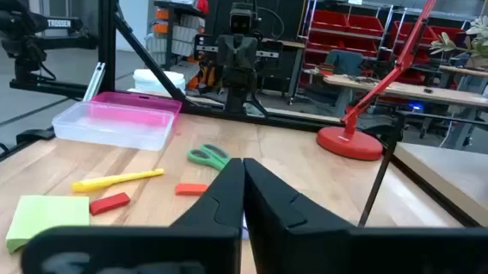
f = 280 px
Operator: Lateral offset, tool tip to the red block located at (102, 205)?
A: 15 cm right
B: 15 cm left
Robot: B
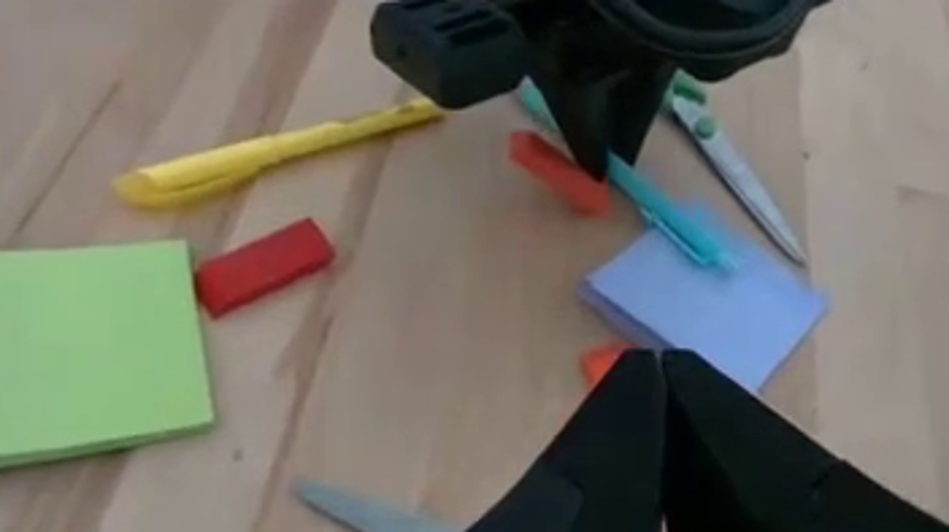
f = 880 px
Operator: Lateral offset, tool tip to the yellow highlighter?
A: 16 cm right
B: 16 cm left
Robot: B
